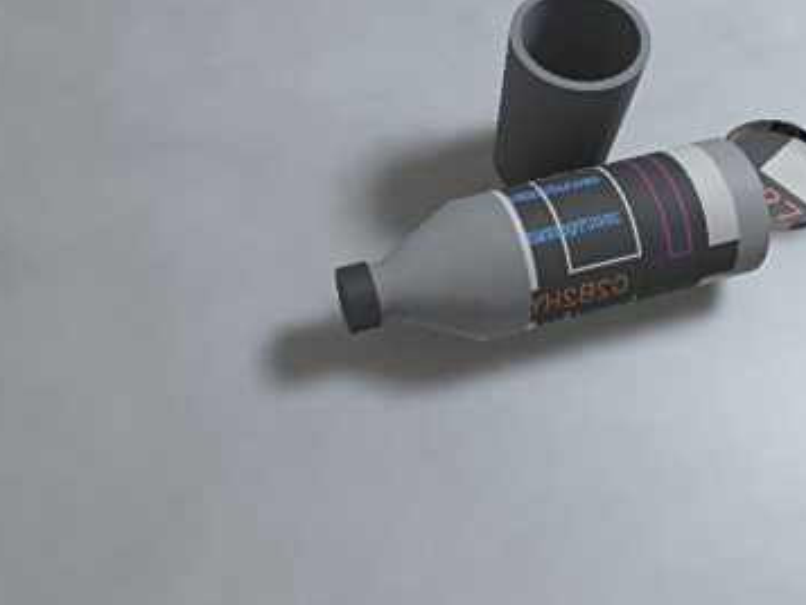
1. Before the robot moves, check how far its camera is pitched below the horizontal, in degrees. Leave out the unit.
62
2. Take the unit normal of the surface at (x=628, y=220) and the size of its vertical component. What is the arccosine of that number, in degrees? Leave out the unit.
20
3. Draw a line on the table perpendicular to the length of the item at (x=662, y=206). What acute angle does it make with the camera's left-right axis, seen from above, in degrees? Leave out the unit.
68
